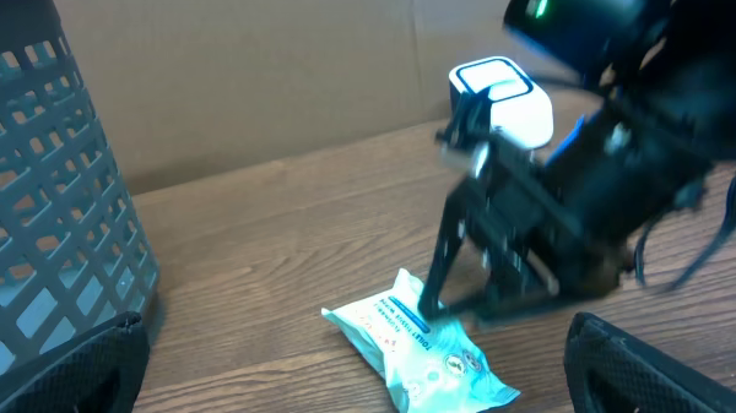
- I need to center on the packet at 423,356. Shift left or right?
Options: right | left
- right
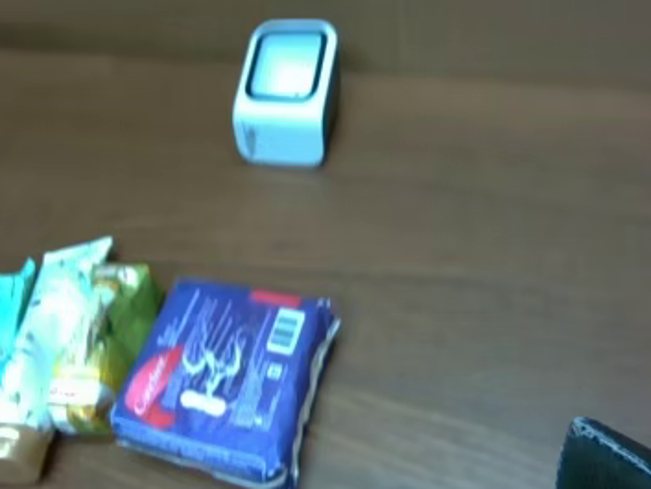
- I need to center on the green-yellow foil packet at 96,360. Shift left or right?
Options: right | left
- left
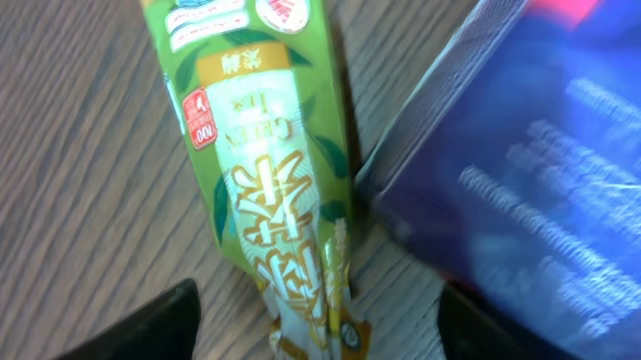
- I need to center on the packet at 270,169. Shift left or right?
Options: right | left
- left
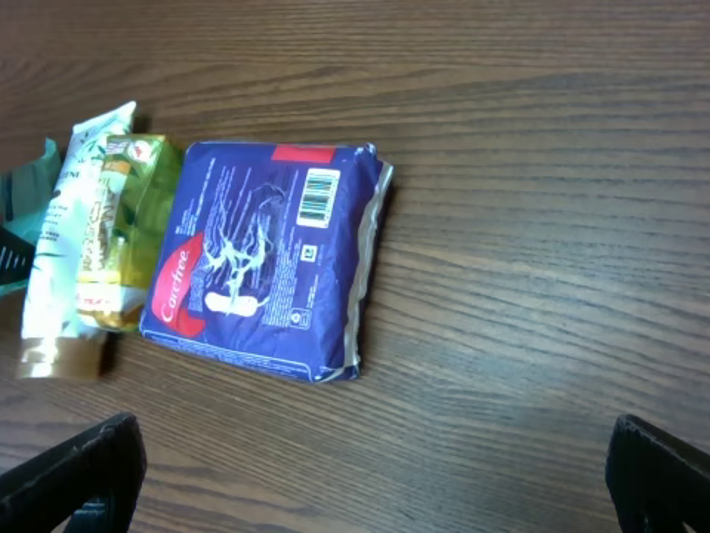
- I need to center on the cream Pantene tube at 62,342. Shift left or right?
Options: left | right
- left
